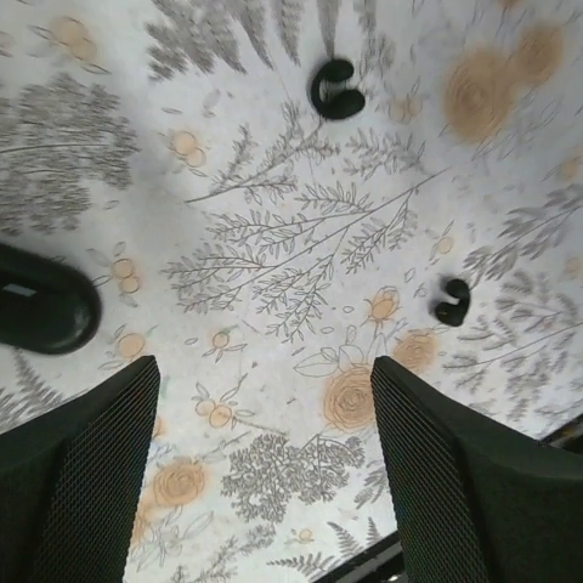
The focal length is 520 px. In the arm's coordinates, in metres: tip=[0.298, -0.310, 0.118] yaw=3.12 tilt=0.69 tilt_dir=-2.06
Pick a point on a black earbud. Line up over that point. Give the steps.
Black earbud: pixel (338, 103)
Going straight down, the gripper lands at: (191, 280)
Error right in the picture: about 0.067 m
Error up in the picture: about 0.078 m
Picture right, in the arm's axes = (cos(yaw), sin(yaw)) = (cos(3.12), sin(3.12)) = (-1.000, 0.022)
Picture up, in the arm's axes = (-sin(yaw), cos(yaw)) = (-0.022, -1.000)
Move = error right * picture right + error up * picture up = 0.067 * (-1.000, 0.022) + 0.078 * (-0.022, -1.000) = (-0.069, -0.077) m
Goal = tip + move = (0.298, -0.310) + (-0.069, -0.077) = (0.229, -0.387) m
Length of the move = sqrt((-0.069)^2 + (-0.077)^2) = 0.103 m
Lined up to begin with (within 0.02 m)? 0.103 >= 0.02, so no
